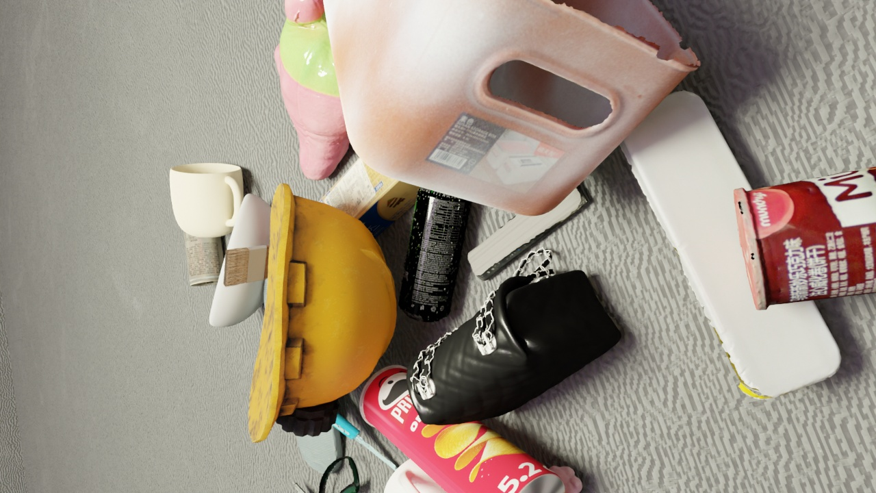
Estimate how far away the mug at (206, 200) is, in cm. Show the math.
Edges: (206, 162), (206, 237)
Real size ≈ 10.8 cm
Apparent size = 237 − 162 = 75 px
Focal length ≈ 630 px
Depth = focal length × real size / apparent size = 630 × 10.8 / 75 = 90.7 cm
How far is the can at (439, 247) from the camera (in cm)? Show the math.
Edges: (445, 195), (422, 321)
Real size ≈ 12.5 cm
Apparent size = √((445 − 422)² + (321 − 195)²) = 128 px
Depth = focal length × real size / apparent size = 630 × 12.5 / 128 = 61.5 cm
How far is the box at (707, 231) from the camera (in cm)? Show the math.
Edges: (660, 102), (802, 387)
Real size ≈ 21.4 cm
Apparent size = √((802 − 660)² + (387 − 102)²) = 318 px
Depth = focal length × real size / apparent size = 630 × 21.4 / 318 = 42.4 cm
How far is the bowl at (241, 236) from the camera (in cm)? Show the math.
Edges: (256, 195), (224, 327)
Real size ≈ 17.7 cm
Apparent size = √((256 − 224)² + (327 − 195)²) = 136 px
Depth = focal length × real size / apparent size = 630 × 17.7 / 136 = 82.0 cm
